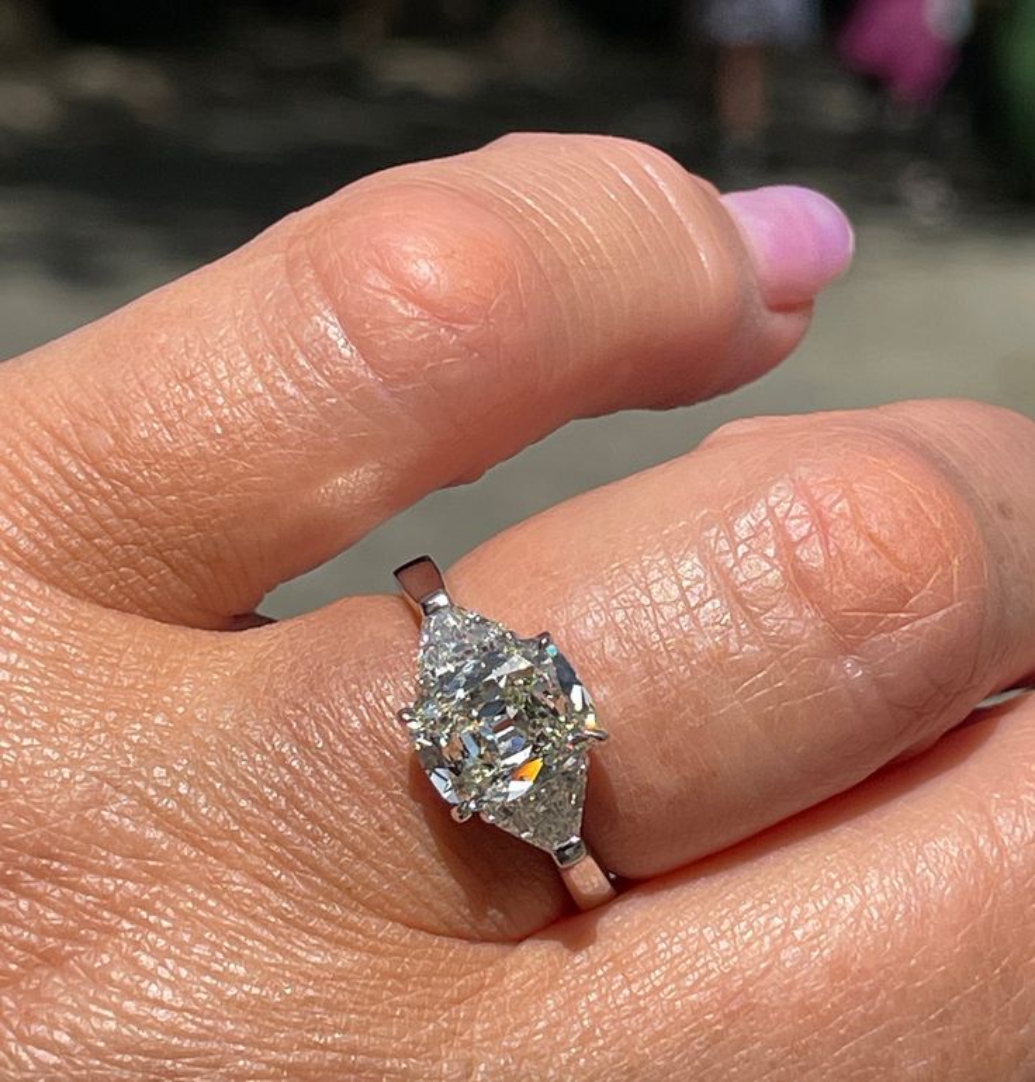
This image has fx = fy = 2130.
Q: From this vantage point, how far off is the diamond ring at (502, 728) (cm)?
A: Looking through the camera, the diamond ring at (502, 728) is about 11.0cm away.
